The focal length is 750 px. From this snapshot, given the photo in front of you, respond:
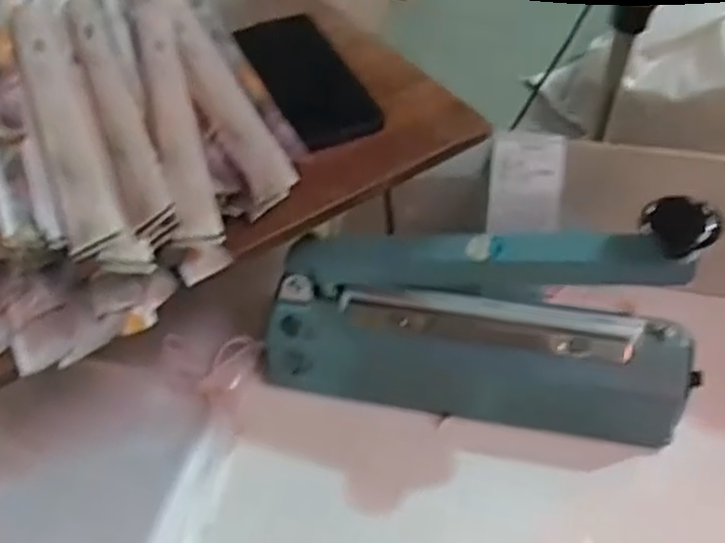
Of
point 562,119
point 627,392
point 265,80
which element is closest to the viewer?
point 627,392

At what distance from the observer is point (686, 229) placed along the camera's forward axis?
453mm

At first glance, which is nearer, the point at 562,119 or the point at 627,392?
the point at 627,392

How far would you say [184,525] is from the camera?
50.8 centimetres

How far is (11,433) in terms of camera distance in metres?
0.551

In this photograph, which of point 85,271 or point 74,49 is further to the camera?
point 74,49

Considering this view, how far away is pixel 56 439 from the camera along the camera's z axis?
55.6cm

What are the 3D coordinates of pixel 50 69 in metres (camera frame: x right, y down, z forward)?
(-0.219, -0.141, 0.525)

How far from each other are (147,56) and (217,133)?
10.4 cm

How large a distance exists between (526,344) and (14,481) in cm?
38.1

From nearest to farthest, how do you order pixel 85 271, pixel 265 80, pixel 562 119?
pixel 85 271
pixel 265 80
pixel 562 119

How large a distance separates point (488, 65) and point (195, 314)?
1578 millimetres

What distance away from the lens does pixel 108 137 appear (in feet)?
1.582

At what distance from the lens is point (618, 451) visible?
554mm

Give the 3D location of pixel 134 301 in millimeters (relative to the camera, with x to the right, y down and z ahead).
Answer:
(-138, 18, 451)

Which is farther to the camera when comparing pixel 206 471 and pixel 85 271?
pixel 206 471

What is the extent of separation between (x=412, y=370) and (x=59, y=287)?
25.9 cm

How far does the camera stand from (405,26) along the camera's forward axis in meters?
2.070

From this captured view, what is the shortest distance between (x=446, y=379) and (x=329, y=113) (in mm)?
219

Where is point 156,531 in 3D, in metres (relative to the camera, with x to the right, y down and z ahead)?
(-0.136, 0.173, 0.497)

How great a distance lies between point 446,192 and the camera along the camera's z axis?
0.653m

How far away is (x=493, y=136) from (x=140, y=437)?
35.1 cm

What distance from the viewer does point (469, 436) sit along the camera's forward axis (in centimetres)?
56.3
